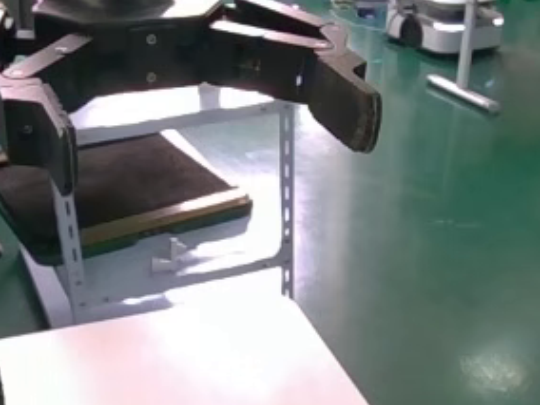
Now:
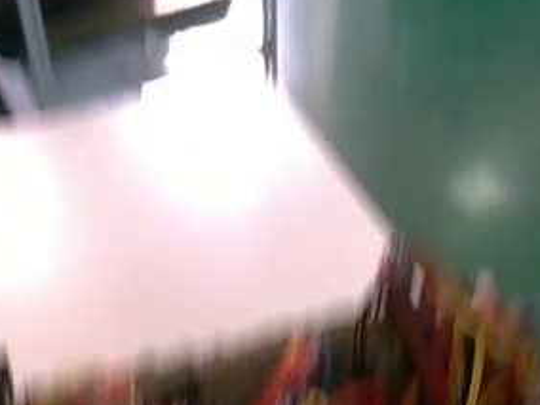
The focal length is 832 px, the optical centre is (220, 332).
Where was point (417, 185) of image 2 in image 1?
[428, 376]
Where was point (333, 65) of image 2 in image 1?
[347, 260]
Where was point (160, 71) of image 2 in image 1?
[185, 276]
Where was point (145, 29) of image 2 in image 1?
[171, 236]
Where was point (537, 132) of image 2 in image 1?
out of view
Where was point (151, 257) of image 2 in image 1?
out of view
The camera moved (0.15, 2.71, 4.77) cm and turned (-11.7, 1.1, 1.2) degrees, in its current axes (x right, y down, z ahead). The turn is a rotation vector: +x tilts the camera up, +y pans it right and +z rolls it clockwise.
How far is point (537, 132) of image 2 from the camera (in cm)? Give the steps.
Match in image 1: out of view, so can't triangulate
Estimated depth: about 183.3 cm
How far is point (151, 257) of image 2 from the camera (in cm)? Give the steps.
Match in image 1: out of view, so can't triangulate
Estimated depth: about 79.0 cm
